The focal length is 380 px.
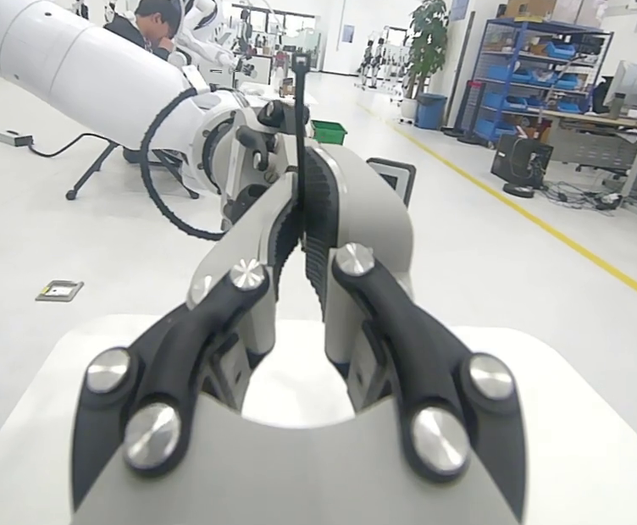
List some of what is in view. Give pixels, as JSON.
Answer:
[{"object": "zip tie", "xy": [301, 124]}]

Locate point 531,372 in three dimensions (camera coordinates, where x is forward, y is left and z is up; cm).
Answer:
(51.4, -25.4, -12.1)

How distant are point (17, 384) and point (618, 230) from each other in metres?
3.626

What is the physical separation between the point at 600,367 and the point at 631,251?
58.52 inches

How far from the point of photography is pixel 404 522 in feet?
0.206

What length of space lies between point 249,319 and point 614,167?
4.914 metres

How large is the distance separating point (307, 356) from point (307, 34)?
22.335ft

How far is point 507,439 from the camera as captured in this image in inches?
2.83

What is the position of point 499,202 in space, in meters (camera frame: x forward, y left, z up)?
(3.065, -1.443, 0.507)

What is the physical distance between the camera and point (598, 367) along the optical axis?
1.630 m

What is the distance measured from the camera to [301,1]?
577.0 cm

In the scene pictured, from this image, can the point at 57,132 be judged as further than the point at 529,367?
Yes

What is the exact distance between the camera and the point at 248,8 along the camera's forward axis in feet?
17.196

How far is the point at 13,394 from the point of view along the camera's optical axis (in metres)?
1.131

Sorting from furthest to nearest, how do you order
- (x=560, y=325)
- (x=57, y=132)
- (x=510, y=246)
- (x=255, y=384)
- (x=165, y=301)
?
(x=57, y=132)
(x=510, y=246)
(x=560, y=325)
(x=165, y=301)
(x=255, y=384)

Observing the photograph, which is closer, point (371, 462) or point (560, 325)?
point (371, 462)

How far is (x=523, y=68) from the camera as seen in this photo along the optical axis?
4.108m

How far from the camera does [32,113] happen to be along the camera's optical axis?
10.423 ft
